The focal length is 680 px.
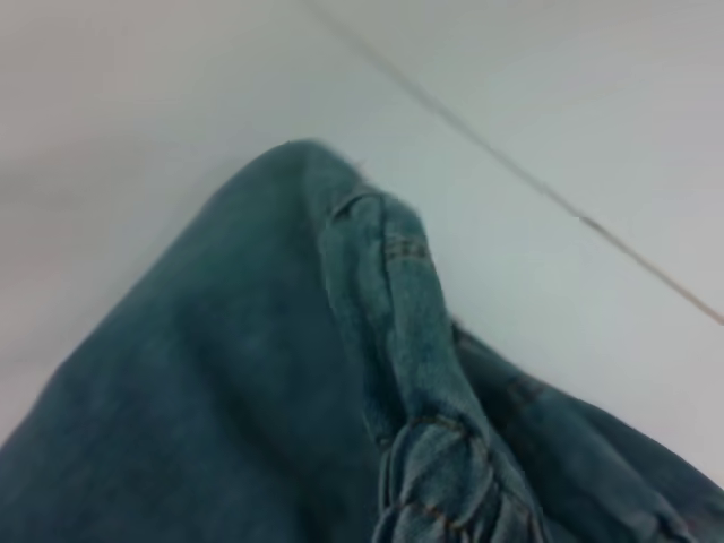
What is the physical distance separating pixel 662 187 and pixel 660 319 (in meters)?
0.095

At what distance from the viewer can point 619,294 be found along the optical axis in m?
0.344

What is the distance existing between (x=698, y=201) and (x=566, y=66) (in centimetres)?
12.6

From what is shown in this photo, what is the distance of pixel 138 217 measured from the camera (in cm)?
32.0

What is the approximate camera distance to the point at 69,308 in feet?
0.947

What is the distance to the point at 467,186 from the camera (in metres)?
0.371

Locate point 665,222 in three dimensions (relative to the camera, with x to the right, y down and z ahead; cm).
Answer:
(16.3, -2.8, 38.1)

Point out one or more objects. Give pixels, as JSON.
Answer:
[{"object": "shorts", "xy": [341, 396]}]

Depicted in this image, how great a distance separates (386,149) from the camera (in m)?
0.377

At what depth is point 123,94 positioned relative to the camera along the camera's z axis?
36.6 centimetres

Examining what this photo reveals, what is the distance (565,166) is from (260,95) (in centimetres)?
17.8

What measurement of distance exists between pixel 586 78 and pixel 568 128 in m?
0.056

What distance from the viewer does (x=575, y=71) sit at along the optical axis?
1.480 ft

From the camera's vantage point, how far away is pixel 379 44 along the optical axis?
1.420 feet

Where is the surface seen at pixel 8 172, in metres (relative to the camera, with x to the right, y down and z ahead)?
(-0.168, -0.047, 0.323)
